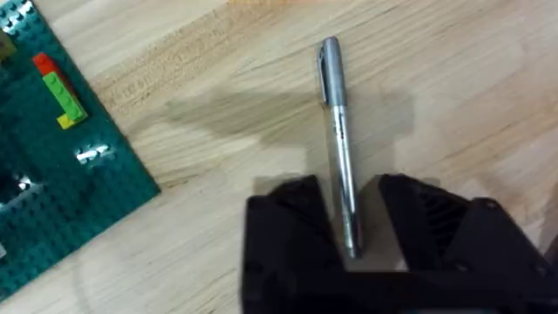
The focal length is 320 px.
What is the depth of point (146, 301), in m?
0.206
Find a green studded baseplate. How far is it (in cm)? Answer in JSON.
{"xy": [76, 181], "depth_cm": 20.5}
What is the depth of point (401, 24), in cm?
21.3
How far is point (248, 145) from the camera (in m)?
0.210
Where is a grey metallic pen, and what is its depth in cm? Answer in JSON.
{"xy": [330, 64], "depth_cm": 20.1}
